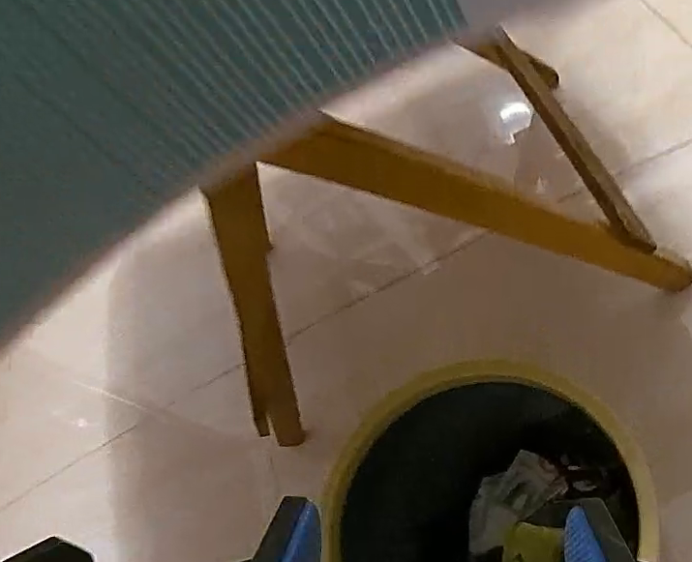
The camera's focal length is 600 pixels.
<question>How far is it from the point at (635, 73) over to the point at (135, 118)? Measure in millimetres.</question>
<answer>Approx. 817 millimetres.</answer>
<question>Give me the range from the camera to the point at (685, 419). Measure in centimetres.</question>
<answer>Approx. 53.3 centimetres.</answer>
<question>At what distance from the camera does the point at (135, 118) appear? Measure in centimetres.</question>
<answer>Approx. 16.8 centimetres.</answer>
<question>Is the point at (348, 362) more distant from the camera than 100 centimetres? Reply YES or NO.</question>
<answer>NO.</answer>
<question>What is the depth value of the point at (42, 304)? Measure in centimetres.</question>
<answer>Approx. 22.2 centimetres.</answer>
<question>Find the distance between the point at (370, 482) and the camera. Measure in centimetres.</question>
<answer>Approx. 45.0 centimetres.</answer>
